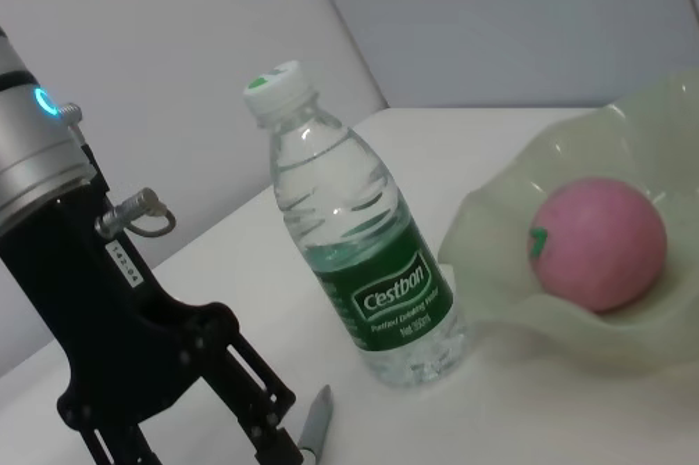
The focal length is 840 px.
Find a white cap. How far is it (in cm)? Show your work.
Pixel: (282, 89)
Endpoints: (248, 108), (305, 76)
Size in the image = √((305 − 248)² + (108 − 76)²) = 65 px
Physical size ≈ 3.1 cm
Distance from the camera = focal length × physical size ÷ size in the image = 840 × 3.1 ÷ 65 = 40.1 cm
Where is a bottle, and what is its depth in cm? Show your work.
Pixel: (356, 235)
Endpoints: (267, 74), (437, 376)
Size in the image = √((437 − 267)² + (376 − 74)²) = 347 px
Physical size ≈ 18.0 cm
Distance from the camera = focal length × physical size ÷ size in the image = 840 × 18.0 ÷ 347 = 43.6 cm
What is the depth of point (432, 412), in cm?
42.5
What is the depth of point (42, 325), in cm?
82.1
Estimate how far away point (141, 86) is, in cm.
81.4
